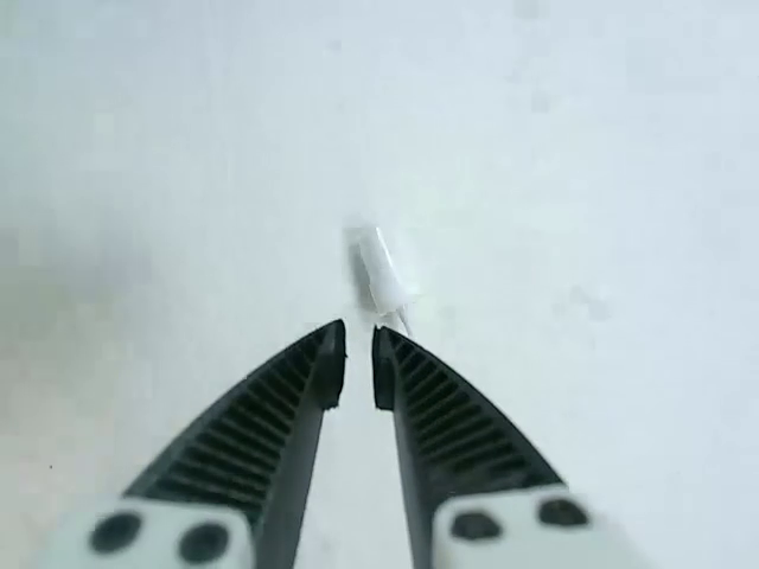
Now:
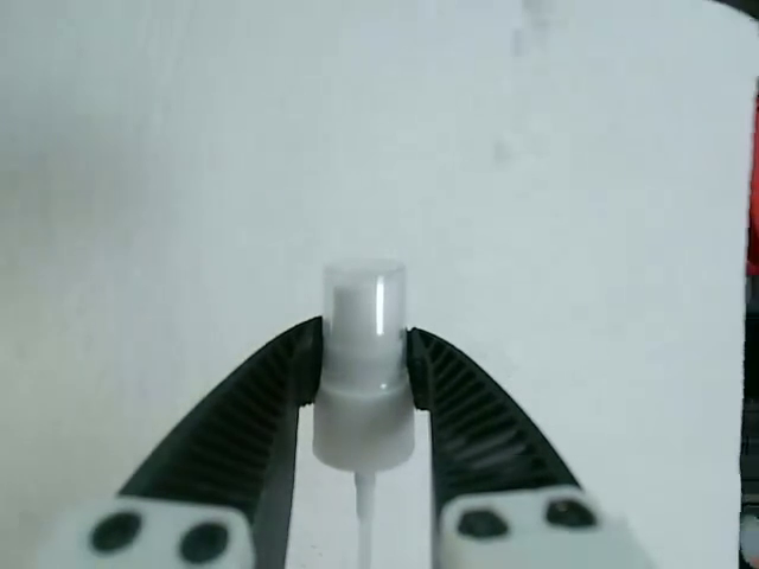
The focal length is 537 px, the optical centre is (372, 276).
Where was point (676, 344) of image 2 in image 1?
out of view
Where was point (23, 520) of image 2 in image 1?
hidden
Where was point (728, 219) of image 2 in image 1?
out of view
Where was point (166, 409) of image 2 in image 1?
hidden
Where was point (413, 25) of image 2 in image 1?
out of view
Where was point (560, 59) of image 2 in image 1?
out of view
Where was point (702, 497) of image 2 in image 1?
out of view
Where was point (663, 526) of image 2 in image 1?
out of view
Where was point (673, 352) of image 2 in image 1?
out of view
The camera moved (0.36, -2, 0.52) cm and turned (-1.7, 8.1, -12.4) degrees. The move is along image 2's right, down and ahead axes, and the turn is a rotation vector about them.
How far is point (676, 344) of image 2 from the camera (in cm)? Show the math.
Match in image 1: out of view, so can't triangulate
Estimated depth ≈ 36.0 cm
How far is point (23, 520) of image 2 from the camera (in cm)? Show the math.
Match in image 1: hidden, so can't triangulate
Estimated depth ≈ 22.2 cm
